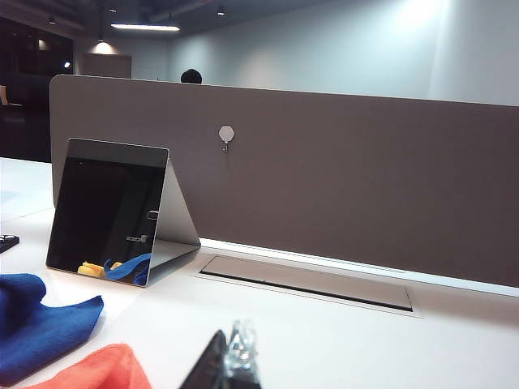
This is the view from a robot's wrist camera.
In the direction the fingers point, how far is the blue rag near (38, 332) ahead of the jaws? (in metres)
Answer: Approximately 0.219 metres
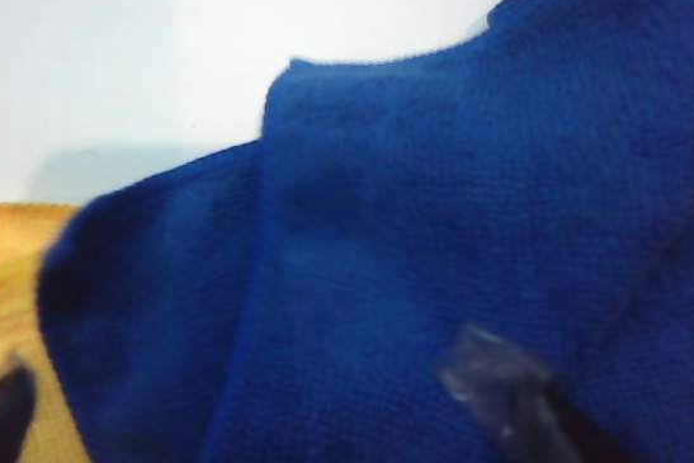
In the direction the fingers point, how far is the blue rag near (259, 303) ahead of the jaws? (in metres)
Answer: Approximately 0.031 metres
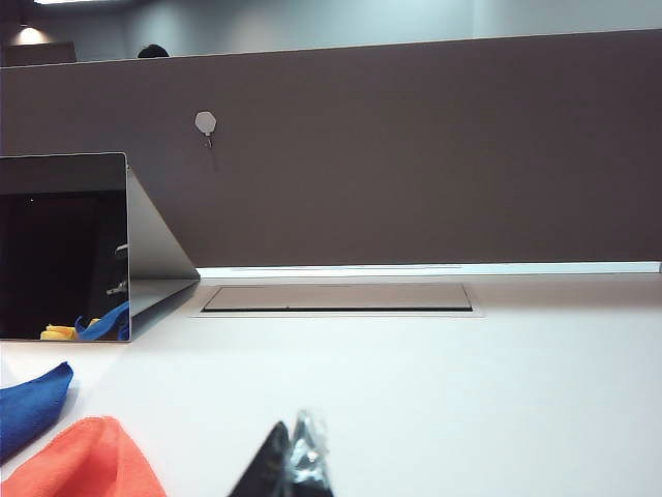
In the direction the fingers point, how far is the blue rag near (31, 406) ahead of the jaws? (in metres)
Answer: Approximately 0.218 metres
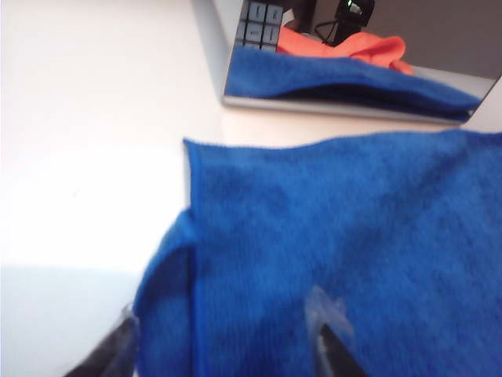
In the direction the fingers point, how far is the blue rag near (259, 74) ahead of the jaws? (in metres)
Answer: Approximately 0.140 metres
